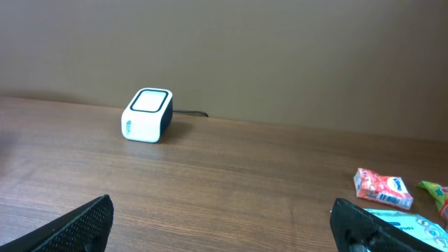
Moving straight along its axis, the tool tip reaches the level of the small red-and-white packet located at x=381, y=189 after 21.8 cm.
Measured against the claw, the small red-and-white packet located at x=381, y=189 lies right.
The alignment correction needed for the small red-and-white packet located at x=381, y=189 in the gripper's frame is 25.7 cm to the right and 17.4 cm down.
